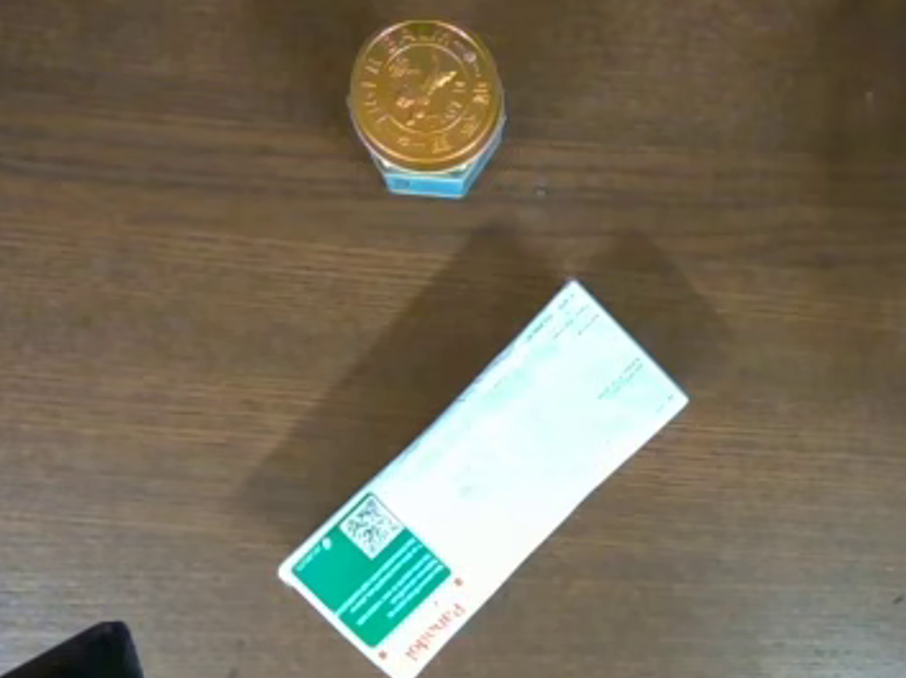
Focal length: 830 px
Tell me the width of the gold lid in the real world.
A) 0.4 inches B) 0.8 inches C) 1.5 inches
C)
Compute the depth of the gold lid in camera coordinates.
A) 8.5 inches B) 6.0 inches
A)
